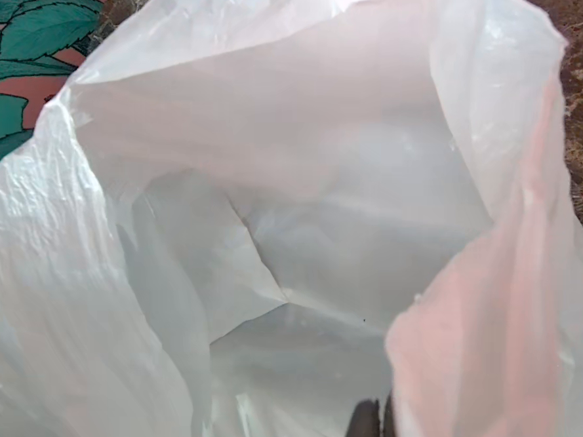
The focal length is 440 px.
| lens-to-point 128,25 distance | 19.1 centimeters. |
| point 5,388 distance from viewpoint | 21.6 centimeters. |
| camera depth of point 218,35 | 17.9 centimeters. |
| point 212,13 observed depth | 17.8 centimeters. |
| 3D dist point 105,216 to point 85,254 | 1.7 centimeters. |
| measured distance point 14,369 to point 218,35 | 15.3 centimeters. |
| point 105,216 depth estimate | 19.9 centimeters. |
